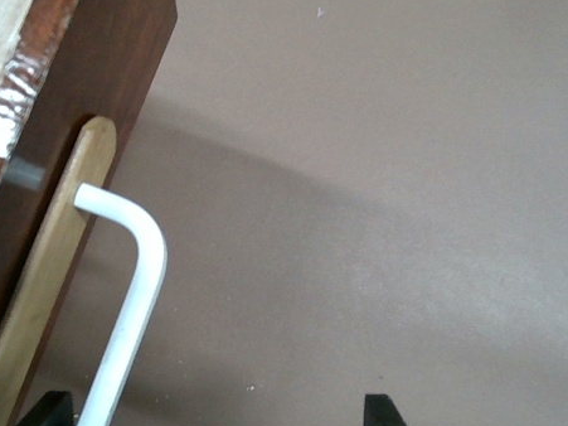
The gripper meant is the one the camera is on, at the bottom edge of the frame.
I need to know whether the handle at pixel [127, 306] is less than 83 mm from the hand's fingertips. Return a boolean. True
